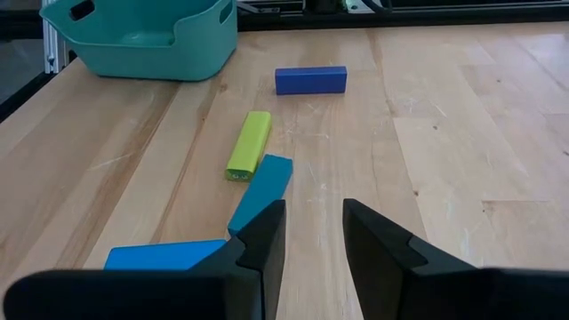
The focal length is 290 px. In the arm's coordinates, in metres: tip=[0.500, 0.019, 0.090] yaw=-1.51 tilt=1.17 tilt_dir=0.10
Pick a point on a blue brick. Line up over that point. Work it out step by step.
Blue brick: at (316, 79)
Where the gripper would land: (317, 303)
Gap right in the image: about 0.016 m
Gap up in the image: about 0.216 m
Image right, in the arm's axes = (cos(yaw), sin(yaw)) = (cos(-1.51), sin(-1.51)) = (0.061, -0.998)
Image up, in the arm's axes = (-sin(yaw), cos(yaw)) = (0.998, 0.061)
Move = gap right * image right + gap up * image up = 0.016 * (0.061, -0.998) + 0.216 * (0.998, 0.061) = (0.217, -0.003) m
New position = tip + move = (0.500, 0.019) + (0.217, -0.003) = (0.717, 0.016) m
Distance to move = sqrt(0.217^2 + (-0.003)^2) = 0.217 m
Lined up already (within 0.02 m)? 0.217 >= 0.02, so no
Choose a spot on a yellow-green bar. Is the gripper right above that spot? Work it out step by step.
Yellow-green bar: at (250, 147)
Where the gripper would land: (317, 303)
Gap right in the image: about -0.048 m
Gap up in the image: about 0.122 m
Image right, in the arm's axes = (cos(yaw), sin(yaw)) = (cos(-1.51), sin(-1.51)) = (0.061, -0.998)
Image up, in the arm's axes = (-sin(yaw), cos(yaw)) = (0.998, 0.061)
Move = gap right * image right + gap up * image up = -0.048 * (0.061, -0.998) + 0.122 * (0.998, 0.061) = (0.119, 0.055) m
New position = tip + move = (0.500, 0.019) + (0.119, 0.055) = (0.619, 0.074) m
Distance to move = sqrt(0.119^2 + 0.055^2) = 0.131 m
Lined up (within 0.02 m)? 0.131 >= 0.02, so no
